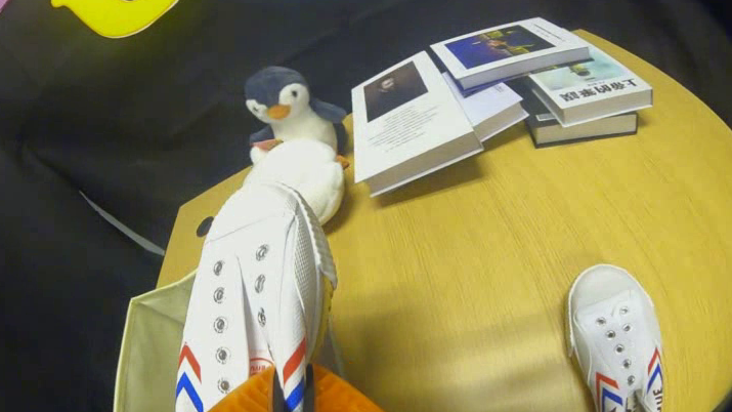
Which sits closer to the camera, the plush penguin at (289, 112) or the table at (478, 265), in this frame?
table

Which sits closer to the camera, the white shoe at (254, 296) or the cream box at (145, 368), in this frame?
white shoe

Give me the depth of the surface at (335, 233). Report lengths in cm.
49.1

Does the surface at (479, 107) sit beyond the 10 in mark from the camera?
Yep.

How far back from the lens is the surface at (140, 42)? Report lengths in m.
0.546

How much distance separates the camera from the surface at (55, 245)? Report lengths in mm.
654

